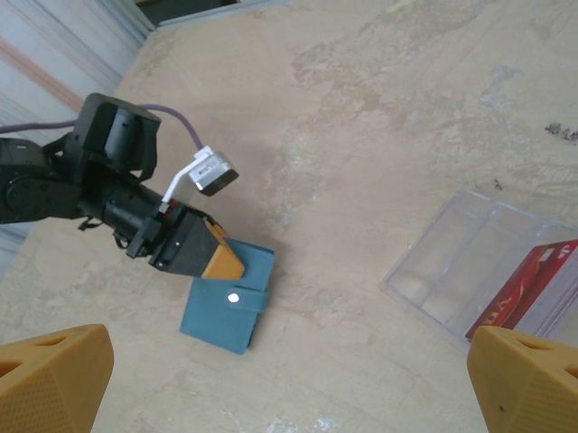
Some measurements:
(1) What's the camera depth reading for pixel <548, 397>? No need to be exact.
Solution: 7 cm
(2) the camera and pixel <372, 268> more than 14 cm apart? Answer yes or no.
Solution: Yes
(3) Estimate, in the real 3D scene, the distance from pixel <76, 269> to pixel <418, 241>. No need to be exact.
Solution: 51 cm
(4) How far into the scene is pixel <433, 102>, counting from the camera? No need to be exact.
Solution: 39 cm
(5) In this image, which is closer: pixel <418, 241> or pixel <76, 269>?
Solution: Pixel <418, 241>
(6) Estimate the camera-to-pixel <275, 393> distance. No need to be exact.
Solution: 33 cm
